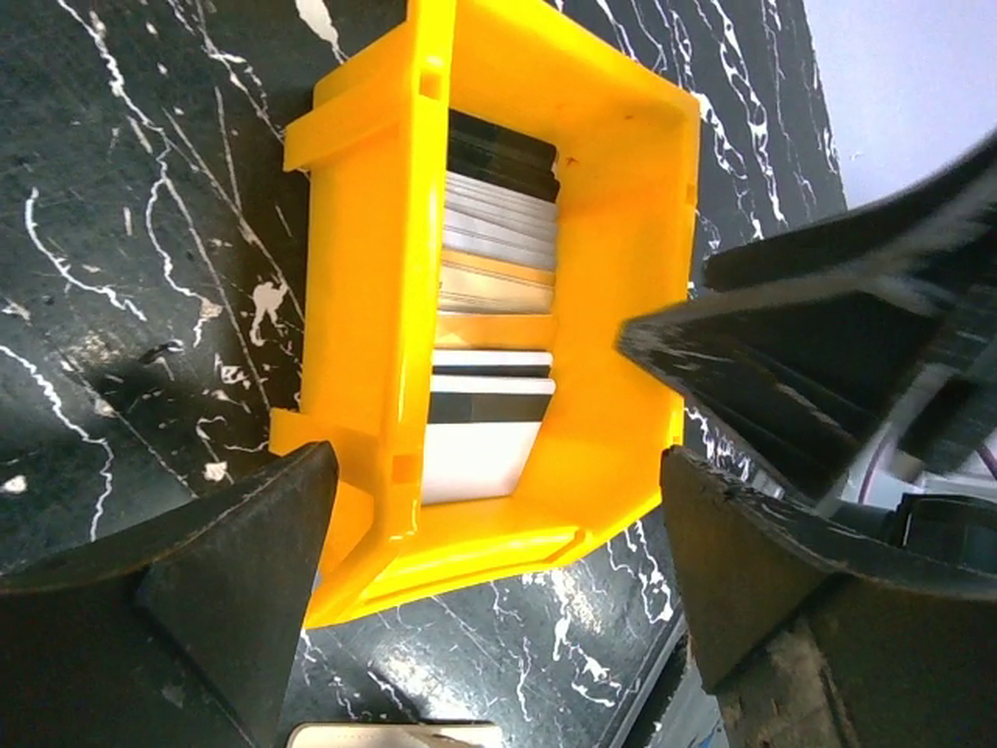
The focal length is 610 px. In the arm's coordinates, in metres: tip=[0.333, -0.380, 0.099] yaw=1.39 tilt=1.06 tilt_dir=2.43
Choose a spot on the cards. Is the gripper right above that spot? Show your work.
Cards: at (496, 296)
Spot straight below the gripper: (331, 431)
Gap right in the picture ~ 0.050 m
Gap up in the picture ~ 0.050 m
Picture right, in the arm's axes = (cos(yaw), sin(yaw)) = (cos(1.39), sin(1.39)) = (0.180, 0.984)
Picture up, in the arm's axes = (-sin(yaw), cos(yaw)) = (-0.984, 0.180)
Move = gap right * picture right + gap up * picture up = 0.050 * (0.180, 0.984) + 0.050 * (-0.984, 0.180) = (-0.040, 0.058) m
Target = tip + move = (0.333, -0.380) + (-0.040, 0.058) = (0.293, -0.322) m
Length of the move = sqrt((-0.040)**2 + 0.058**2) = 0.070 m
Lined up (within 0.02 m)? 0.070 >= 0.02, so no
